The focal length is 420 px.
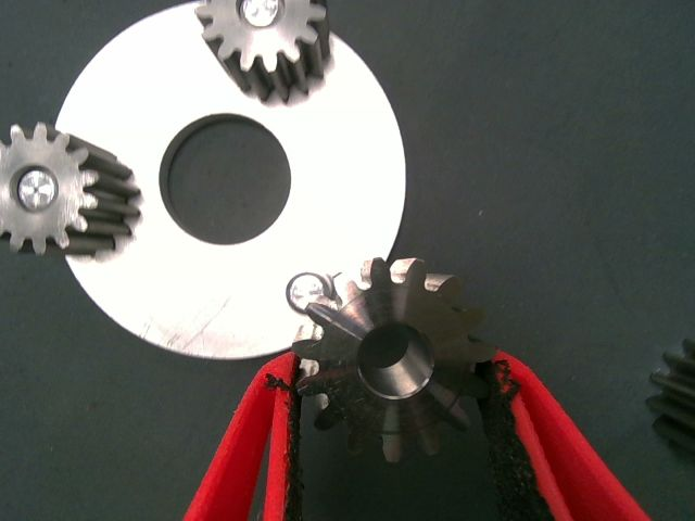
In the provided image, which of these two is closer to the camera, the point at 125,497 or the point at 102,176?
the point at 102,176

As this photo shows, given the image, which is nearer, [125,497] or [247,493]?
[247,493]

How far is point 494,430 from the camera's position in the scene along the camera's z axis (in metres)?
0.080

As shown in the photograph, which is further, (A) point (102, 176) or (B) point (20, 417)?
(B) point (20, 417)

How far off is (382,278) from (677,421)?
0.163 meters

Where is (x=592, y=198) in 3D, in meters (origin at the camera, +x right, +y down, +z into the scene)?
(0.099, -0.024, 0.172)

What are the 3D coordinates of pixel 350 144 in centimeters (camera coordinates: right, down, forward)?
(-0.2, -4.3, 16.3)

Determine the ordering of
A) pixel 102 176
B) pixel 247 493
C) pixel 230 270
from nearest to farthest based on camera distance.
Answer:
1. pixel 247 493
2. pixel 102 176
3. pixel 230 270

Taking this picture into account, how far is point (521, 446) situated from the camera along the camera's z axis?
7.0 cm

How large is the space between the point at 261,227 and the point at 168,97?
0.062 metres

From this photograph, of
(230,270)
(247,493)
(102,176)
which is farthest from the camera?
(230,270)

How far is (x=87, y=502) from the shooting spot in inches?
6.61

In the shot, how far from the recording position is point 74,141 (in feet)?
0.451

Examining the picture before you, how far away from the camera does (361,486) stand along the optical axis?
16.9 cm

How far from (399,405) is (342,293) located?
0.025m

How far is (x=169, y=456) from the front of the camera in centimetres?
16.8

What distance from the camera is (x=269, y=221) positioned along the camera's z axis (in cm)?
16.9

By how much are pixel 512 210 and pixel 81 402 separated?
193 millimetres

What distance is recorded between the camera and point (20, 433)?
169 millimetres

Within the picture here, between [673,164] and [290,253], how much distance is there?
16.2 centimetres

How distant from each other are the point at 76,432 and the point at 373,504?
0.409 feet

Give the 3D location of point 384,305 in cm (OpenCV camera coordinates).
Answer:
(0.6, 1.0, 8.4)

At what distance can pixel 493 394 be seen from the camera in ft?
0.270
